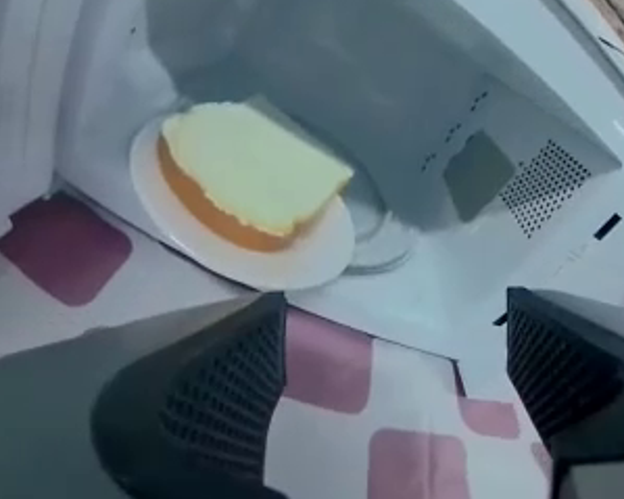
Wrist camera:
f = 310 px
Between point (x=261, y=157) and point (x=297, y=134), the nearer to the camera turns out to be point (x=261, y=157).
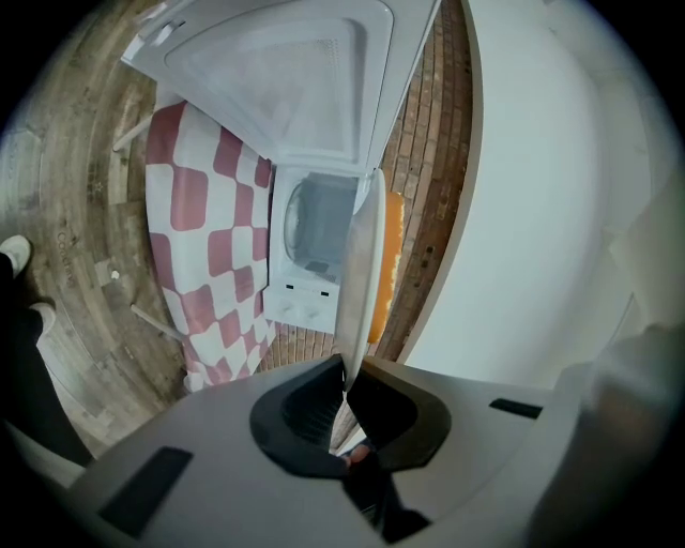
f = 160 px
Between point (x=229, y=356) and the food @ (x=391, y=257), the nearer to the camera turns out to be the food @ (x=391, y=257).
